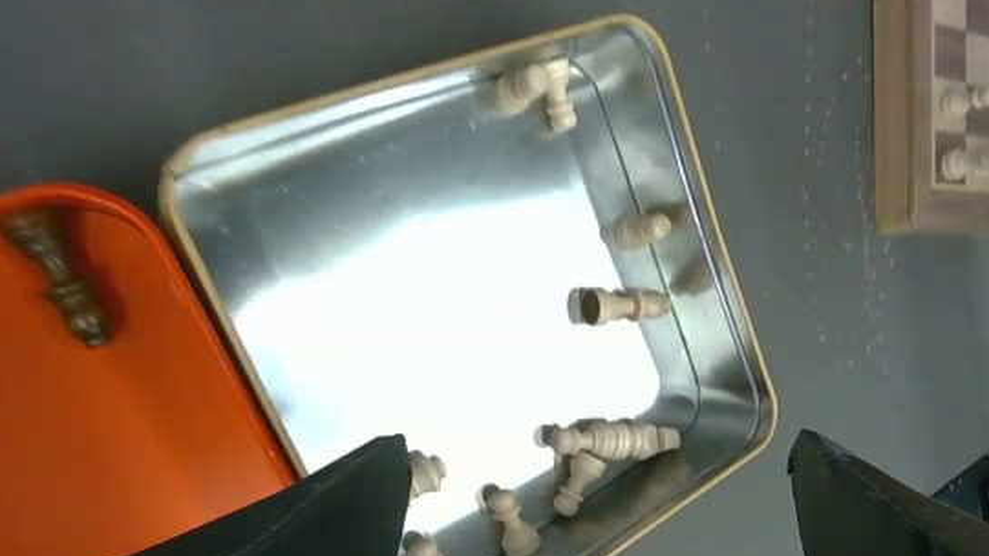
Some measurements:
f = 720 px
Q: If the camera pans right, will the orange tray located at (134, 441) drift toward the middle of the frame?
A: no
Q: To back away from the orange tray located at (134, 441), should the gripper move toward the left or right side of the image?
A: right
